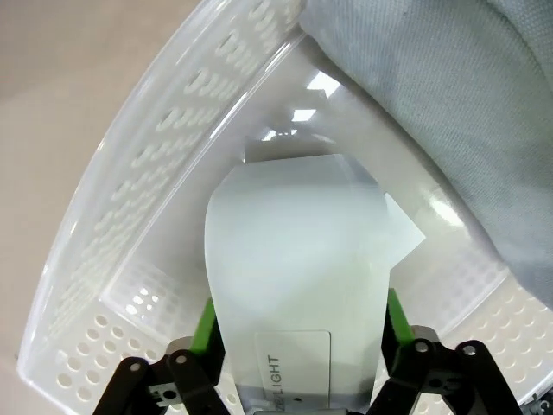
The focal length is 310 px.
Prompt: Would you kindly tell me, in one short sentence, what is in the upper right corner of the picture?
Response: It is a soft, grey-blue piece of fabric.

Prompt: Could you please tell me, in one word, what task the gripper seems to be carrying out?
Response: Grasping

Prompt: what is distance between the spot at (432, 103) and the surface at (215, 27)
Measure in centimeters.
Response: about 8.0 centimeters

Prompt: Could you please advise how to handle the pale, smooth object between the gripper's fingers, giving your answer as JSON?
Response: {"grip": "hold it from both sides", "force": "gentle but firm", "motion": "move slowly and keep clear of the container walls"}

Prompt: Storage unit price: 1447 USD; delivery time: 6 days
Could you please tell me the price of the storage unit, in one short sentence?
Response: The storage unit's price is 1447 USD.

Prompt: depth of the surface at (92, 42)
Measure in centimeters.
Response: about 12.1 centimeters

